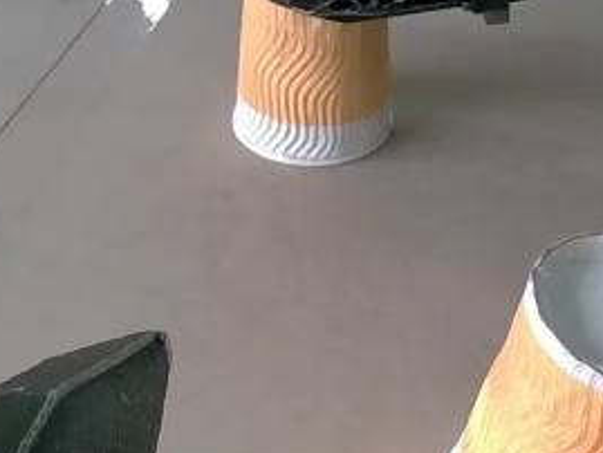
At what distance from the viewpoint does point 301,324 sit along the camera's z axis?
1.013ft

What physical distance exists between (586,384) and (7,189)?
0.253 meters

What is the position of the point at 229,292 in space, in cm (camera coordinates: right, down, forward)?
(-2.5, 2.4, 32.1)

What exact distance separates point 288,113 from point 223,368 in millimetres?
121

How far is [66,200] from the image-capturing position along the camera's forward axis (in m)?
0.358

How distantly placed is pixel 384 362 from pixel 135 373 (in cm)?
21.1

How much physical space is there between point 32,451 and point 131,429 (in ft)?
0.066

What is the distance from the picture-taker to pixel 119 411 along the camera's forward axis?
8.6 centimetres

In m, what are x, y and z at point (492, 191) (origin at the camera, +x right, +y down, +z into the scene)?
(0.080, -0.015, 0.367)

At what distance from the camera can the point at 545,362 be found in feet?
0.647

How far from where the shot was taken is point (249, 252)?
337 mm

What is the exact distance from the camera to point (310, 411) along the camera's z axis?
10.97 inches

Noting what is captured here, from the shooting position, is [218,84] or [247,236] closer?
[247,236]

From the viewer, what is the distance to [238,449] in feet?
0.876

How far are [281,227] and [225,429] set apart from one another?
3.89 inches

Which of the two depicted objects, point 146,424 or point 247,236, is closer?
point 146,424

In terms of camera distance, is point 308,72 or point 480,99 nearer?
point 308,72

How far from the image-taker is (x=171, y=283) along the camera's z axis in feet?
1.060

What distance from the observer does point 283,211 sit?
1.167 feet

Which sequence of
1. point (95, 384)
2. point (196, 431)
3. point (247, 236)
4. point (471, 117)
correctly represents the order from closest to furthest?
point (95, 384) → point (196, 431) → point (247, 236) → point (471, 117)

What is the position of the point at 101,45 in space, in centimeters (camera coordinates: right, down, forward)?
(-9.5, -8.6, 44.8)

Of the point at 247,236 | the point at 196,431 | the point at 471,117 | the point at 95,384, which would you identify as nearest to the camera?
the point at 95,384
